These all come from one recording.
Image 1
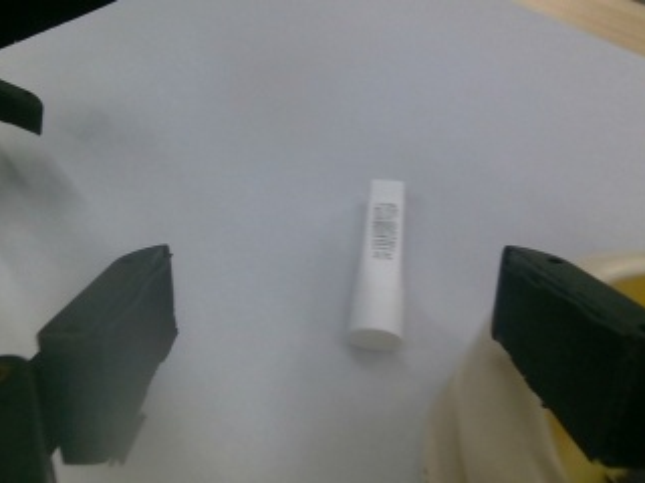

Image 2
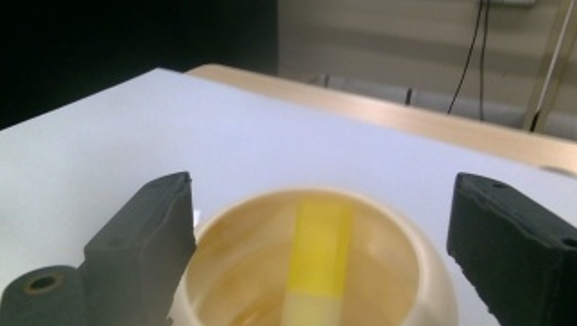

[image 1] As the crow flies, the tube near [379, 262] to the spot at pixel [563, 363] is 132 millimetres.
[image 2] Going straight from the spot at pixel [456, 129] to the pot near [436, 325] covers 370 millimetres.
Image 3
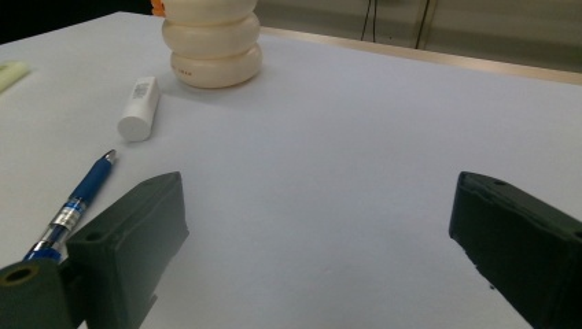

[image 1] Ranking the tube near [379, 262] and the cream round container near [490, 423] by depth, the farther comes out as the tube.
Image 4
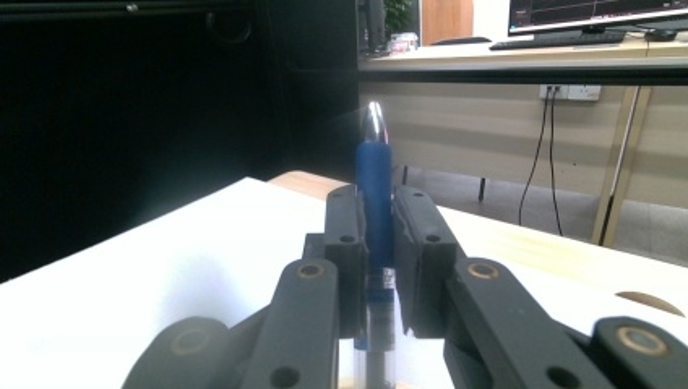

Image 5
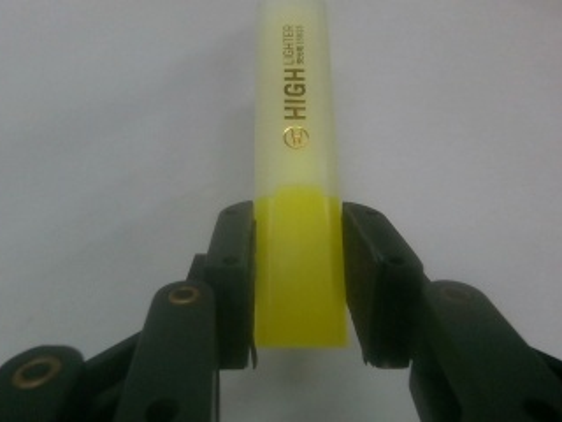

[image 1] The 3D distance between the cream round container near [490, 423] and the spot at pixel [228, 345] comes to 137 millimetres.
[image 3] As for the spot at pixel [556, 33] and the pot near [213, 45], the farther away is the spot at pixel [556, 33].
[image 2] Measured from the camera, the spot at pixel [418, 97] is 1589 millimetres away.
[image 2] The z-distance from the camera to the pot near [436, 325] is 111 millimetres.
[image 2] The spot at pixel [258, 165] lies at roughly 363 millimetres from the camera.
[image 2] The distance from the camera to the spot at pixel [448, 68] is 1421 millimetres.
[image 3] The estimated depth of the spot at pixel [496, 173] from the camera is 211 millimetres.
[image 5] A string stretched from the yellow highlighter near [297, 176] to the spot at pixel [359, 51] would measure 124 millimetres.
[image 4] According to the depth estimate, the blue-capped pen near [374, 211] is 93 millimetres from the camera.
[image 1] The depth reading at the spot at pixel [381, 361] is 204 millimetres.
